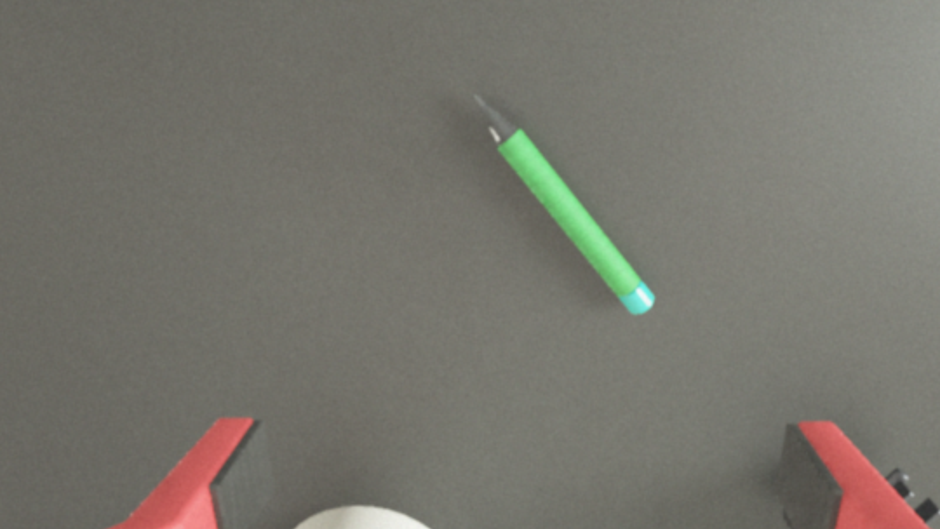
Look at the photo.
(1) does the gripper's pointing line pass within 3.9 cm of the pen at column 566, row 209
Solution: Yep.
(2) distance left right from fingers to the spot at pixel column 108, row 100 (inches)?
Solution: Left by 5.1 in.
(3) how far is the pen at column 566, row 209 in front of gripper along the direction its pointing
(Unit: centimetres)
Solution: 9.1 cm.
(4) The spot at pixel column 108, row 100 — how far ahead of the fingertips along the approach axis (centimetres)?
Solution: 10.4 cm.
